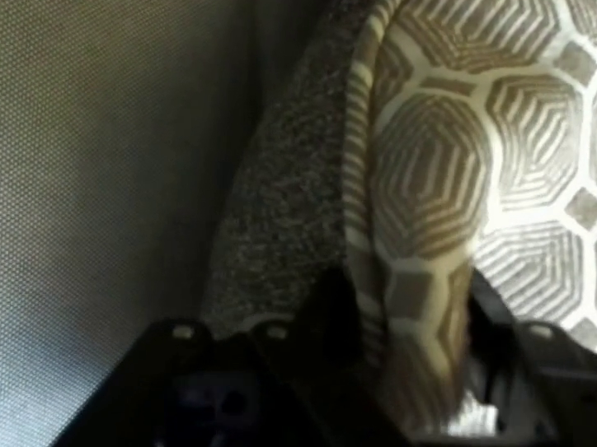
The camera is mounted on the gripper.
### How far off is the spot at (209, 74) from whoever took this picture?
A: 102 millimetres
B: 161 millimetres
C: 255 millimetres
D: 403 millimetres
C: 255 millimetres

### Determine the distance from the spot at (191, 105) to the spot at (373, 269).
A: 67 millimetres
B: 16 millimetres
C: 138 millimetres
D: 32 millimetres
C: 138 millimetres

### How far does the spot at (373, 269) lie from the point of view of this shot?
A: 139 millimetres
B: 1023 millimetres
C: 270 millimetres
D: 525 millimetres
A: 139 millimetres

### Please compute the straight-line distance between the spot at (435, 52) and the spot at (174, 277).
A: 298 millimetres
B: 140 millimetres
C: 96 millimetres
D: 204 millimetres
B: 140 millimetres

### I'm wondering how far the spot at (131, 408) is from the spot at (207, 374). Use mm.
15 millimetres

